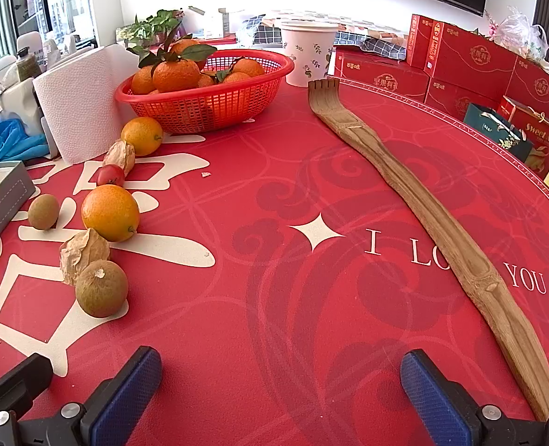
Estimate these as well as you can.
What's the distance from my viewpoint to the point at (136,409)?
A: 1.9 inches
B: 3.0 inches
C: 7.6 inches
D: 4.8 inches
B
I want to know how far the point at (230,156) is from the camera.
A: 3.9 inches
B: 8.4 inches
B
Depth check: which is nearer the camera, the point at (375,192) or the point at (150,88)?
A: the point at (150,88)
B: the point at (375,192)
B
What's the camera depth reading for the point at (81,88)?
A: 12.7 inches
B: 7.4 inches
B
